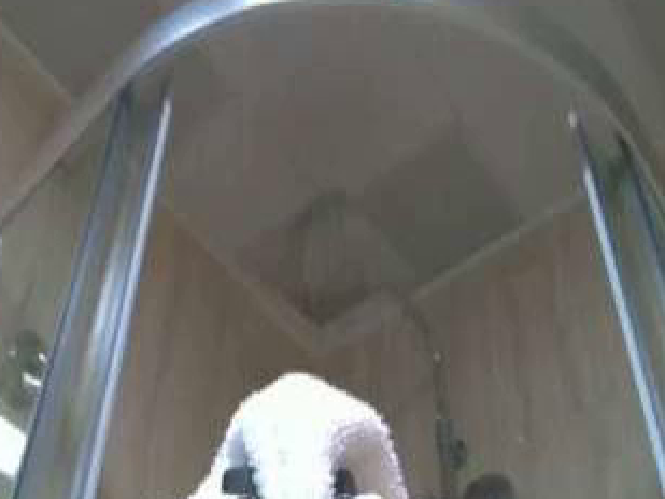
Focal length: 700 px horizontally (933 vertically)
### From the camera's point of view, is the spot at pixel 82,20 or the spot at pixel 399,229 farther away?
The spot at pixel 399,229.

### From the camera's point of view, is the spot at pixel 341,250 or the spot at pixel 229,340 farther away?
The spot at pixel 229,340.

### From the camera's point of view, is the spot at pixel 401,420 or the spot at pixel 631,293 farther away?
The spot at pixel 401,420.

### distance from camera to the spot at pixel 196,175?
~1.3 meters.

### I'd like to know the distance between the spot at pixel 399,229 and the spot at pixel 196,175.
~0.4 meters.

